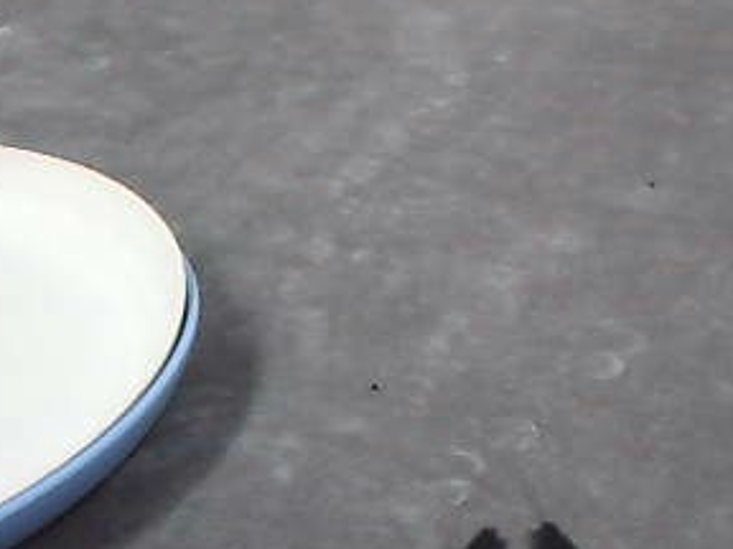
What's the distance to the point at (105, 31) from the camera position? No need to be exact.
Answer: That's 25 inches.
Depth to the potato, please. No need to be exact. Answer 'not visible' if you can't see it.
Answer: not visible
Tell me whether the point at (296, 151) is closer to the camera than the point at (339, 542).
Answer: no
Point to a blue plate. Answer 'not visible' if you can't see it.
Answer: (31, 512)
